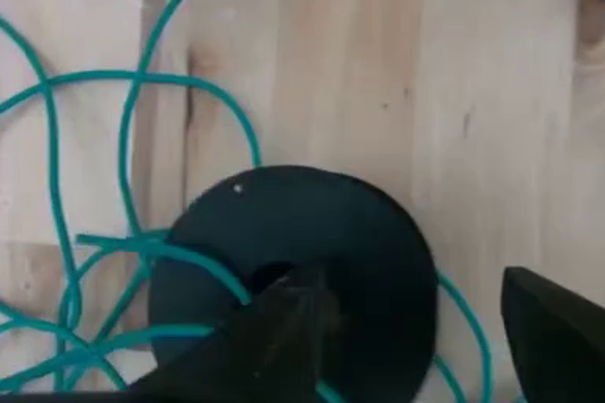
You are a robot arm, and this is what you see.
The horizontal offset in the image from the tool tip to the small black spool near (287, 218) is 3.2 cm left.
The forward distance from the fingertips along the tool axis to the small black spool near (287, 218) is 2.7 cm.
